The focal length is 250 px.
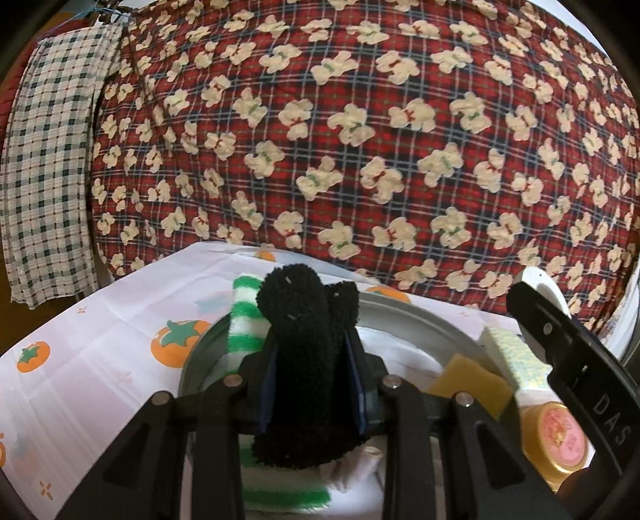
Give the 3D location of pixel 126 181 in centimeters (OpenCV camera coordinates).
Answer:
(-54.1, -26.8, 52.0)

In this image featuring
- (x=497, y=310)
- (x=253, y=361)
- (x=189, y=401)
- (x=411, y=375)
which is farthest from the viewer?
(x=497, y=310)

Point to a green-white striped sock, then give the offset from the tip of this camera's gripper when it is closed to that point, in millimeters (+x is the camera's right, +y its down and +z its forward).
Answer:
(245,320), offset (-53, 2, 54)

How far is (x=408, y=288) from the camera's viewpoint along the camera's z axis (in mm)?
446

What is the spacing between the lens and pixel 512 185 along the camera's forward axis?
0.300 m

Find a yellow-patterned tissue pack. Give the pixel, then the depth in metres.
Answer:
(514, 356), 0.200 metres

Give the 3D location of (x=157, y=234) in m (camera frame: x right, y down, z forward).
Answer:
(-0.424, -0.108, 0.564)

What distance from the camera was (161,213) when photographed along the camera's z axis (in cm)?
54.3

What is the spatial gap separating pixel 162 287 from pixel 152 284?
2.0 cm

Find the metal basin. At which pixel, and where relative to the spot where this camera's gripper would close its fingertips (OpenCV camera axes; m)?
[424,316], offset (0.128, 0.014, 0.125)

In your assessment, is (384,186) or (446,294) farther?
(446,294)

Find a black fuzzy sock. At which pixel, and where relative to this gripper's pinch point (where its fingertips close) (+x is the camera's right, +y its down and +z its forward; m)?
[306,360], offset (-0.002, 0.001, -0.033)

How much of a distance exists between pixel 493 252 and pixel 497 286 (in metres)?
0.084

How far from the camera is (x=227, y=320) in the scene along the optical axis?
0.636ft

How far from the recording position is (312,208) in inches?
16.50

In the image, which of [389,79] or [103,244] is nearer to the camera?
[389,79]

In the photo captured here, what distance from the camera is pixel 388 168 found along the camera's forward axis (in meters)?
0.353

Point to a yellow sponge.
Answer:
[470,384]

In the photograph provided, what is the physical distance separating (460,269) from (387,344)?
239mm

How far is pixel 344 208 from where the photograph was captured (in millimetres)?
403

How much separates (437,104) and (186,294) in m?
0.496

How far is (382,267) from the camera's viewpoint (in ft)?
1.433
